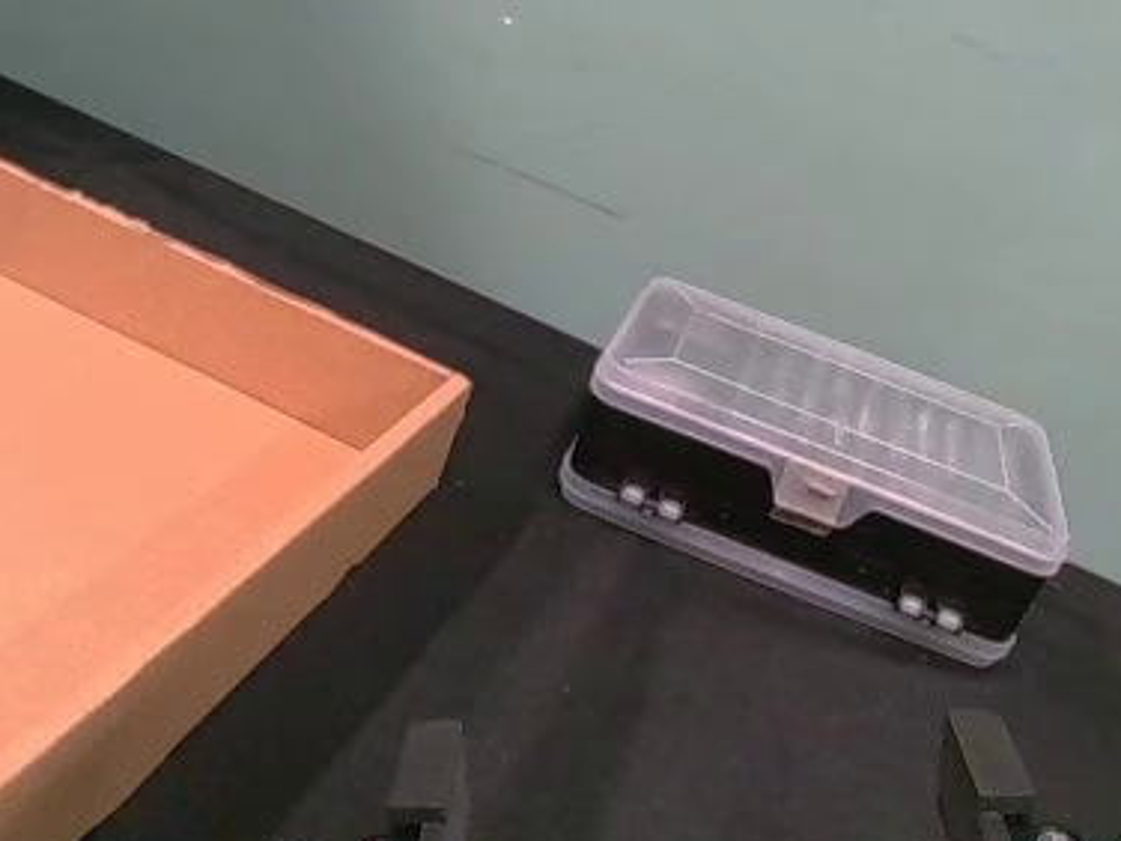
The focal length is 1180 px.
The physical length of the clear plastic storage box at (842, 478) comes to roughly six inches.
